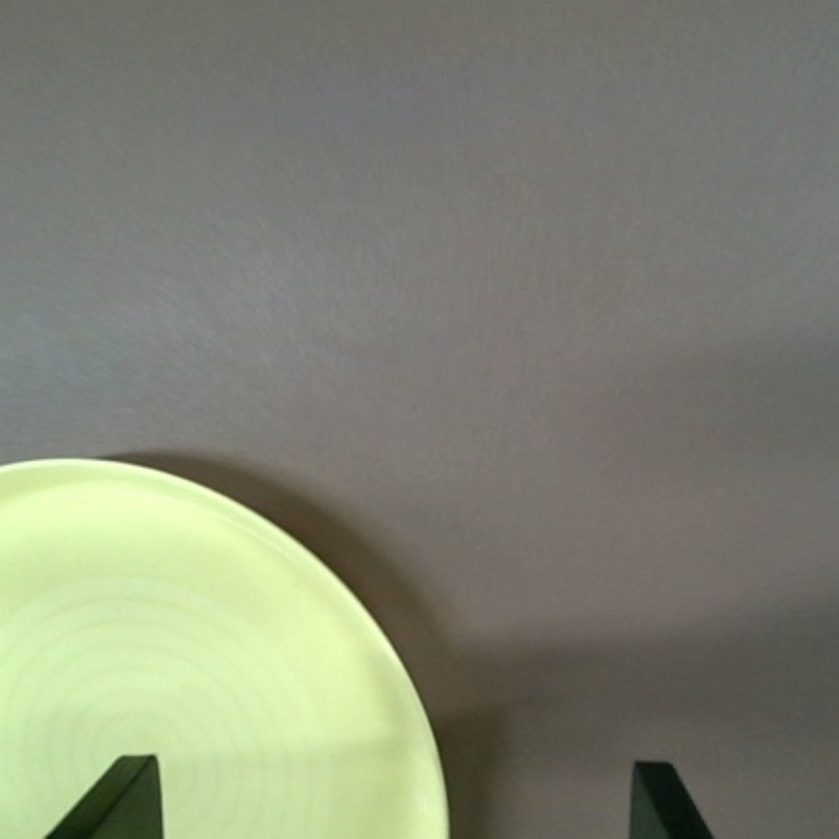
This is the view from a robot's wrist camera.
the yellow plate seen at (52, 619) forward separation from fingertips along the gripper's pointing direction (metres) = 0.057
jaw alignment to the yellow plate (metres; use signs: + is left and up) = [+0.099, +0.018]
